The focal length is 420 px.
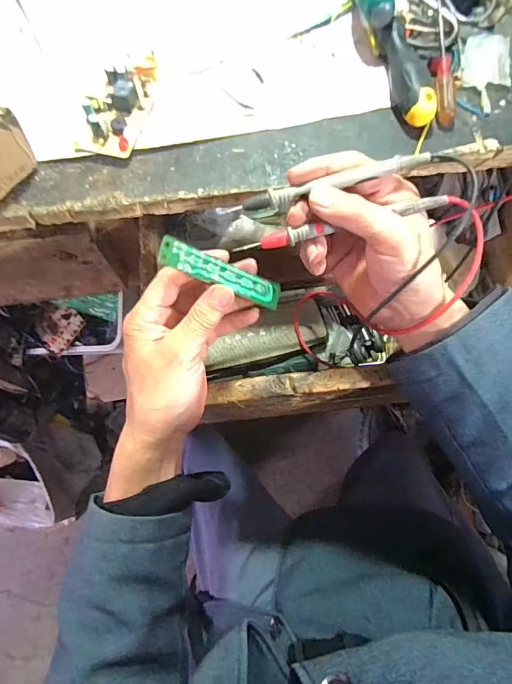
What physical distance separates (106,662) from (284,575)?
0.24 m

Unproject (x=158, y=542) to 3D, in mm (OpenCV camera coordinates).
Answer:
(-74, 152, 319)

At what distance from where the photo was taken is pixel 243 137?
35.4 cm

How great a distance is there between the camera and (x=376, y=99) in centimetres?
36.2

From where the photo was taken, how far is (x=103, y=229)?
0.45m

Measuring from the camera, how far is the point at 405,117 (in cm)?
34.6

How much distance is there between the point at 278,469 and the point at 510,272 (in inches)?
29.54

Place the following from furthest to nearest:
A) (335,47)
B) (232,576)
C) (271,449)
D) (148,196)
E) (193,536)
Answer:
(271,449), (193,536), (232,576), (335,47), (148,196)

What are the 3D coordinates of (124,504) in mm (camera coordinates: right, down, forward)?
(-96, 119, 309)

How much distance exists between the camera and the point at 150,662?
317 mm

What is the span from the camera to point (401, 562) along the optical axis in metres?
0.52

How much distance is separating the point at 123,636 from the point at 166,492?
0.10 metres

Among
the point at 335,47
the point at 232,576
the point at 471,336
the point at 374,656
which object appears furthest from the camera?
the point at 232,576

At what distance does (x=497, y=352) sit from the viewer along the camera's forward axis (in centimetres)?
30.4

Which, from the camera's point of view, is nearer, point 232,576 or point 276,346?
point 276,346

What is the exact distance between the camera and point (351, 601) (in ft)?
1.42

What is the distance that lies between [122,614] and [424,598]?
0.31 m

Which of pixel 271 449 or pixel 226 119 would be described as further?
pixel 271 449

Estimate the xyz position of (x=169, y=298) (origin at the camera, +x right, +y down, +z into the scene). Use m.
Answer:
(-0.065, -0.033, 0.317)

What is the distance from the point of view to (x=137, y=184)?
0.34m

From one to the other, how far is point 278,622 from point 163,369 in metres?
0.31

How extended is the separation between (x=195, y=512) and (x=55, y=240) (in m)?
0.39
